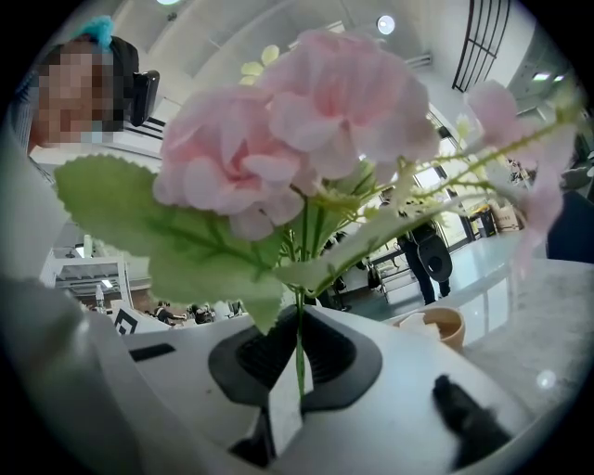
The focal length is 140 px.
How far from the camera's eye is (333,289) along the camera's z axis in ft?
8.07

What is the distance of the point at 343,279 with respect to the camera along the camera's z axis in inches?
107.57

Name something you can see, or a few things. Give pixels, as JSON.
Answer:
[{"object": "thin stem", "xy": [300, 343]}]
